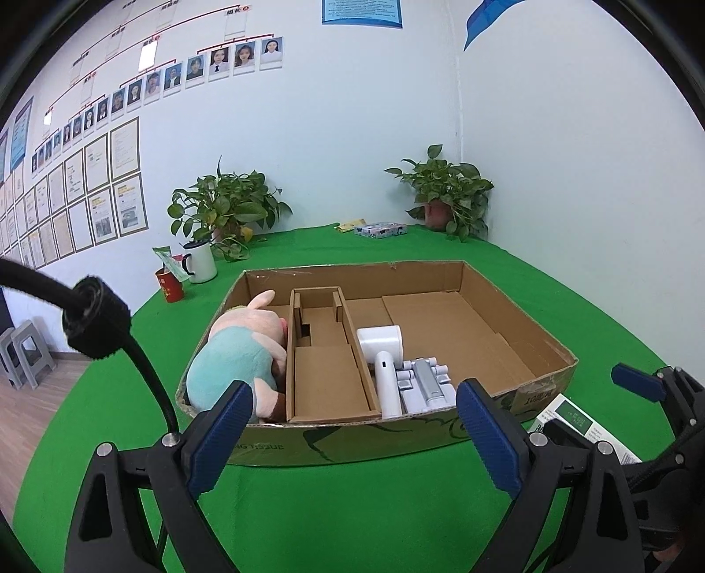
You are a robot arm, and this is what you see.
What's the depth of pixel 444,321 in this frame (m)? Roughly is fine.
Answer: 0.46 meters
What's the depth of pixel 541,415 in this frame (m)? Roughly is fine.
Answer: 0.22 meters
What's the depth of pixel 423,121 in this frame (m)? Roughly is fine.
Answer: 1.05 meters
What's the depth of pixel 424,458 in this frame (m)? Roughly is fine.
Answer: 0.24 meters
